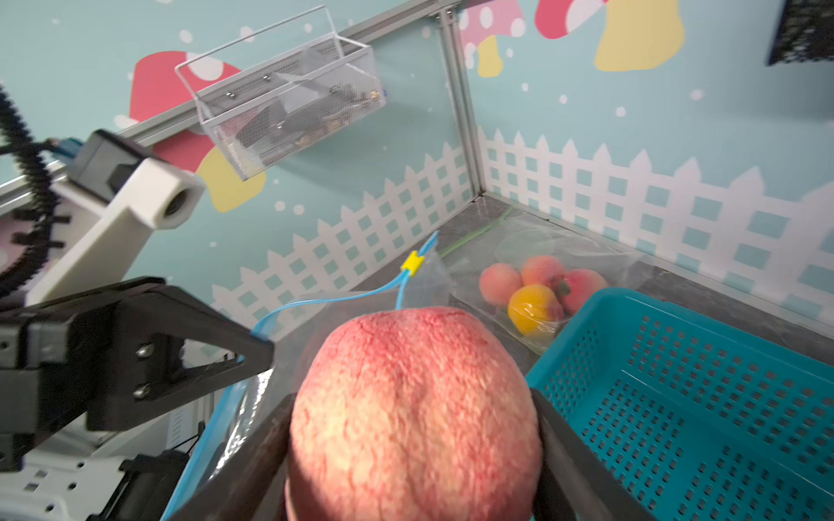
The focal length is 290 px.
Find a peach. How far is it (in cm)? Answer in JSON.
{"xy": [413, 415], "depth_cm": 6.8}
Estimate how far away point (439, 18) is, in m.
0.600
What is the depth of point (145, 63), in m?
0.427
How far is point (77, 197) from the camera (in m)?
0.153
